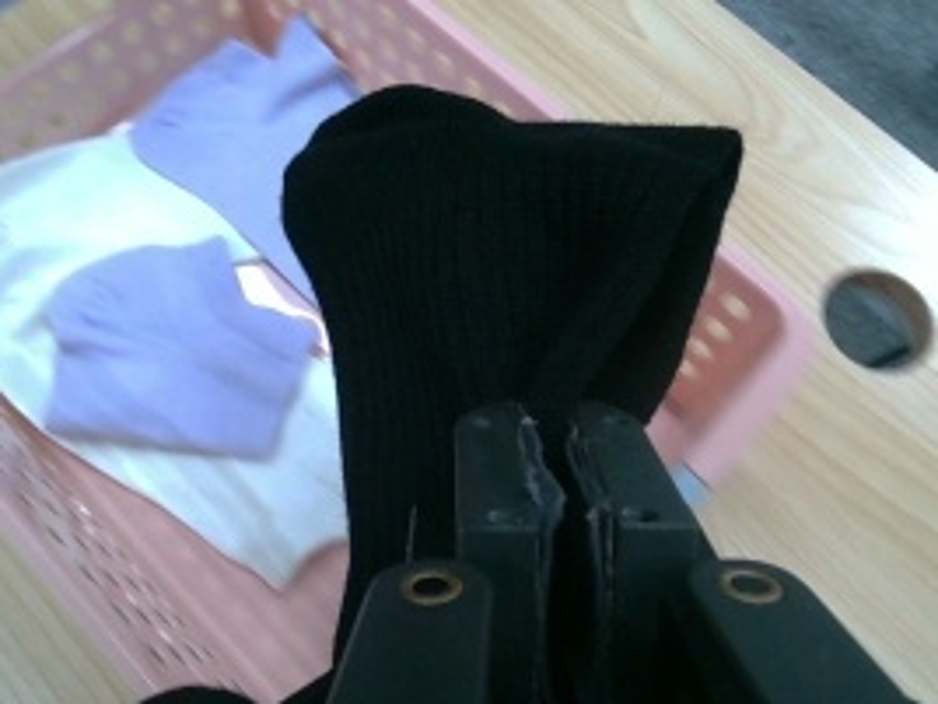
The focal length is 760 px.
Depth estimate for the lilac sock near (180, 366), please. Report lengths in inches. 11.4
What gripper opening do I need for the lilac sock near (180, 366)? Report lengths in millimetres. 92
